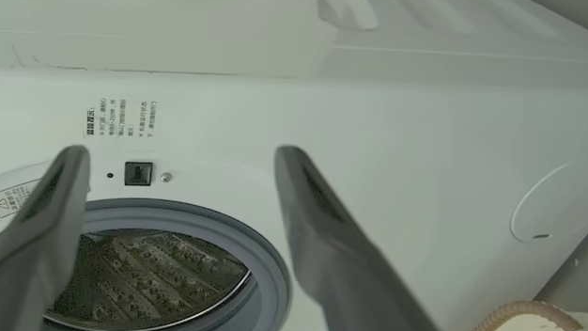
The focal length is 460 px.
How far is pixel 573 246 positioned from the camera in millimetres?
563

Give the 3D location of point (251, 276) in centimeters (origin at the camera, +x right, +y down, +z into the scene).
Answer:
(-5.6, 14.3, 61.3)

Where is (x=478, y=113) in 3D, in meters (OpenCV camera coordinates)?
(0.136, -0.041, 0.394)

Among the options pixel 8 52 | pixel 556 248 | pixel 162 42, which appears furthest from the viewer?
pixel 556 248

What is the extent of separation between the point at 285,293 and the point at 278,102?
0.252m

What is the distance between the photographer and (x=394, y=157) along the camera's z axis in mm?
397

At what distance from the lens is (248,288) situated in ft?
1.982

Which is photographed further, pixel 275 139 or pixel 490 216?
pixel 490 216

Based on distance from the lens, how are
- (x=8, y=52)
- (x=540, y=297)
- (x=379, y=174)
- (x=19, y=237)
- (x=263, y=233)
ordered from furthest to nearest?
(x=540, y=297)
(x=263, y=233)
(x=379, y=174)
(x=8, y=52)
(x=19, y=237)

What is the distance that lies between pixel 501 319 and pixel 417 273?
78 millimetres

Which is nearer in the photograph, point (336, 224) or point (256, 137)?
point (336, 224)

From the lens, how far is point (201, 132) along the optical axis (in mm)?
324

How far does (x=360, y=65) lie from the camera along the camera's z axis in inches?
14.33

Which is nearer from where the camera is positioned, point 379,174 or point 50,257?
point 50,257

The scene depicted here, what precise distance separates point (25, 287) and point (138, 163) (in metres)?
0.288

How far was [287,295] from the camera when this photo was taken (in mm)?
516

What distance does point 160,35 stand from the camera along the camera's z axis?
1.093 ft

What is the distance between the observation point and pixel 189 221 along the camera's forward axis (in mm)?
403

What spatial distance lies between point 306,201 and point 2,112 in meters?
0.257

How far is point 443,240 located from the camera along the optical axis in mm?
488

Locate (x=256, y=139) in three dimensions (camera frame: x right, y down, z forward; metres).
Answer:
(-0.027, -0.019, 0.344)
